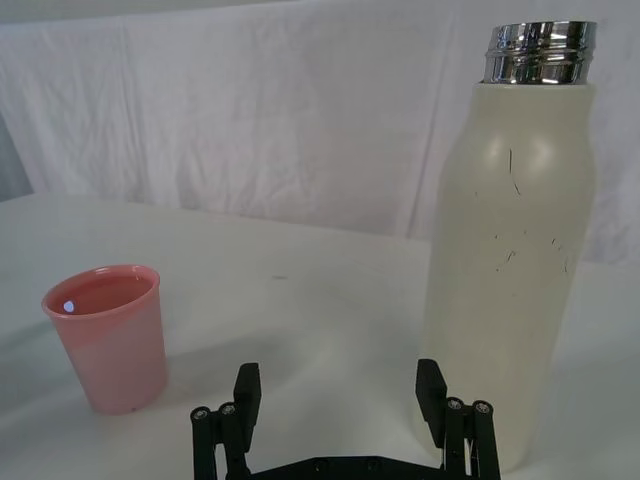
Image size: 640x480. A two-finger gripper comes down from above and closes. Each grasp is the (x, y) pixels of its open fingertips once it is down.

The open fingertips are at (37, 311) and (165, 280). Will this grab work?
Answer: No

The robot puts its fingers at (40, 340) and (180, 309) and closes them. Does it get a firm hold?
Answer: Yes

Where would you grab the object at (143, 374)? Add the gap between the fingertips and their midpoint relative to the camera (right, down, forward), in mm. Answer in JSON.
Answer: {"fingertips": [[35, 348], [180, 306]], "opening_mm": 89, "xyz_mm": [-141, 53, 263]}

